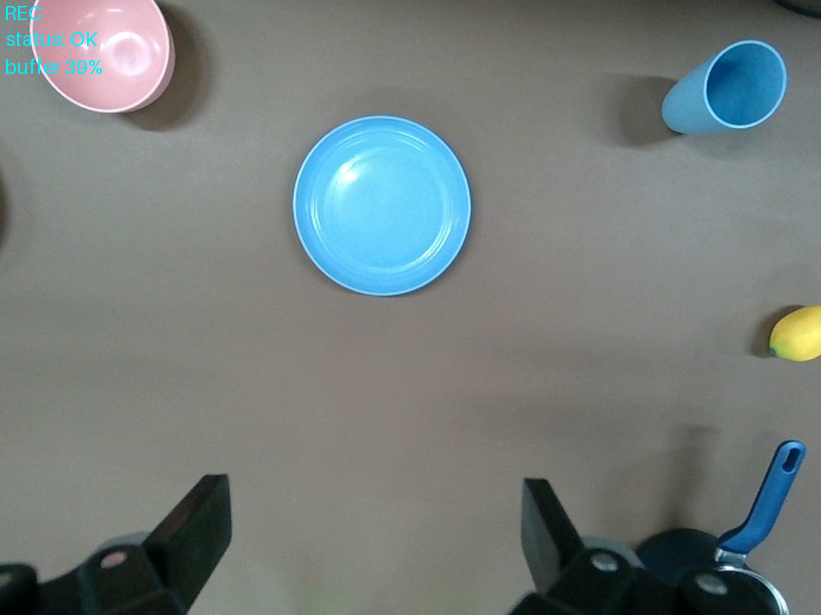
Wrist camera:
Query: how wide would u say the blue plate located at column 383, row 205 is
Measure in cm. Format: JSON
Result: {"answer_cm": 20.1}
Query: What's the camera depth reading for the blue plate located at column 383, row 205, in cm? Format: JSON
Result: {"answer_cm": 57.3}
